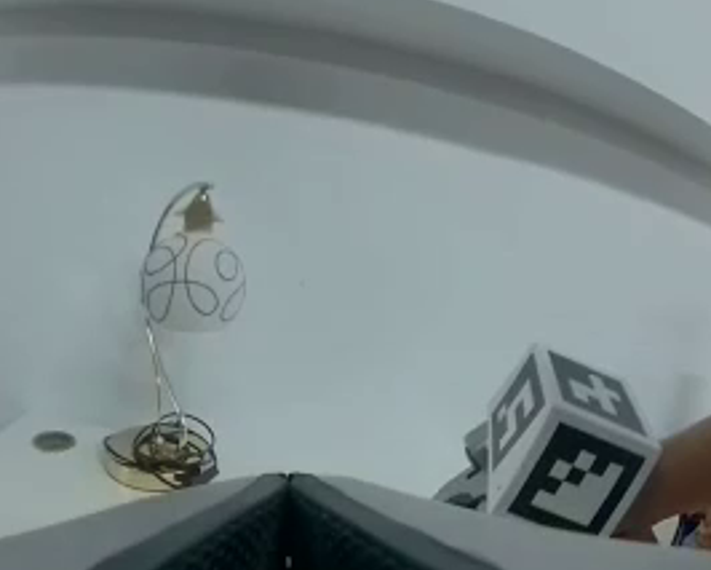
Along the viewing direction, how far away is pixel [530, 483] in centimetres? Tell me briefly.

Somewhere near 18.7 cm.

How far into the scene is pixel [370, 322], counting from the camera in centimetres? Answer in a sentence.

Its depth is about 71.5 cm.

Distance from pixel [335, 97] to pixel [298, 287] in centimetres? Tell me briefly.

Approximately 33.3 cm.

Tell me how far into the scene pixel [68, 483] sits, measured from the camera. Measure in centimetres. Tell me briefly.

42.2 cm.

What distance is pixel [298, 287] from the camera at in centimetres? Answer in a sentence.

The depth is 67.3 cm.

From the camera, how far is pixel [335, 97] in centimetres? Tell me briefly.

Roughly 65.5 cm from the viewpoint.

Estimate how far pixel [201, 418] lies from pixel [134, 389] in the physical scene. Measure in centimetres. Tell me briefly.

Roughly 12.8 cm.

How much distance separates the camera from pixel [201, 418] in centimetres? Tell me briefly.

65.1 cm or so.

